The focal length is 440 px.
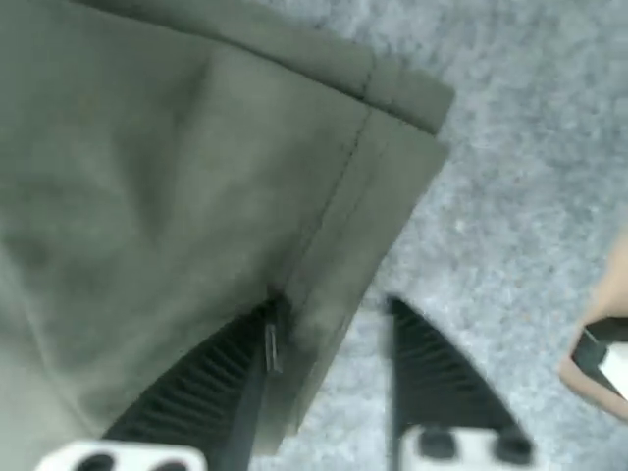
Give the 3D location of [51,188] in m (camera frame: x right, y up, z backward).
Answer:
(-0.060, 0.011, -0.102)

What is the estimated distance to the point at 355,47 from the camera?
9.4cm

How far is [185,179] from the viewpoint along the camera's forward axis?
0.337ft

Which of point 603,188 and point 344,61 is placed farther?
point 603,188

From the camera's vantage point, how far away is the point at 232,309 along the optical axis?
11.9 centimetres

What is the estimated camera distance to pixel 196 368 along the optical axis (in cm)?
10.1

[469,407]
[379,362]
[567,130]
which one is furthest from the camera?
[379,362]

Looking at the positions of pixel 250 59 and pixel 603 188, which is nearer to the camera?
pixel 250 59

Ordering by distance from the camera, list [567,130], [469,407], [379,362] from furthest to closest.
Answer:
[379,362]
[567,130]
[469,407]

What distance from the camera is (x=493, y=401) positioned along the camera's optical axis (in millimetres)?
89

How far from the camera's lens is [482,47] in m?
0.099

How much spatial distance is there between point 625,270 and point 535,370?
4.1cm

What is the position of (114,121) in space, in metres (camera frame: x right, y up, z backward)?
(-0.043, 0.025, -0.096)

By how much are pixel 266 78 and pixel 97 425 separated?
11.3cm

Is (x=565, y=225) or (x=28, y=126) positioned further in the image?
(x=565, y=225)

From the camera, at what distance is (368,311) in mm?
127

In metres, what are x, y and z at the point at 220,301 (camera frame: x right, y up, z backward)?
(-0.024, -0.017, -0.117)

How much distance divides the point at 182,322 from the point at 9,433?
0.072 m

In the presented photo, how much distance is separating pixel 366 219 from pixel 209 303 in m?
0.047

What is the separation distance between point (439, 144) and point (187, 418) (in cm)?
7.9

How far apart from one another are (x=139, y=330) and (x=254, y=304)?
0.104 ft

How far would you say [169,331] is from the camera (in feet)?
0.395

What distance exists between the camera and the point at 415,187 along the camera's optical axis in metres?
0.103
